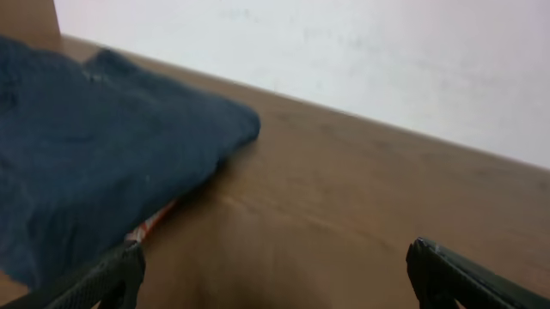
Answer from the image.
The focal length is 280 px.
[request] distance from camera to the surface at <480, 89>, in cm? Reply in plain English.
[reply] The surface at <480, 89> appears at a camera distance of 54.5 centimetres.
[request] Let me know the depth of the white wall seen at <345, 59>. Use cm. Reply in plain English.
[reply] From the viewpoint of this photo, the white wall seen at <345, 59> is 55.3 centimetres away.
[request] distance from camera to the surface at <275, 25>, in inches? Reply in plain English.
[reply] Measured from the camera, the surface at <275, 25> is 21.2 inches away.
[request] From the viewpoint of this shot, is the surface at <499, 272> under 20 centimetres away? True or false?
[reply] false
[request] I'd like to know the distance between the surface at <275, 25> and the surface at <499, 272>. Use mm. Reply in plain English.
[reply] Measured in 3D, the distance from the surface at <275, 25> to the surface at <499, 272> is 522 millimetres.
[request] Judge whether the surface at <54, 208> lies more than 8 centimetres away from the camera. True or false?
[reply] true
